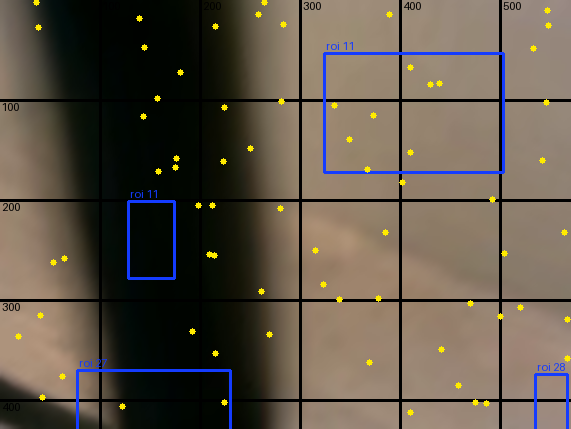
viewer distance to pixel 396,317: 48 cm
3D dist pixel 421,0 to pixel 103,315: 34 cm
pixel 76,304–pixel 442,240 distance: 31 cm
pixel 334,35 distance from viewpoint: 50 cm
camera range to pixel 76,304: 51 cm
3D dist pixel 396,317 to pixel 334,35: 22 cm
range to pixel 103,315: 50 cm
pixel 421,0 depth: 44 cm
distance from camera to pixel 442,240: 52 cm
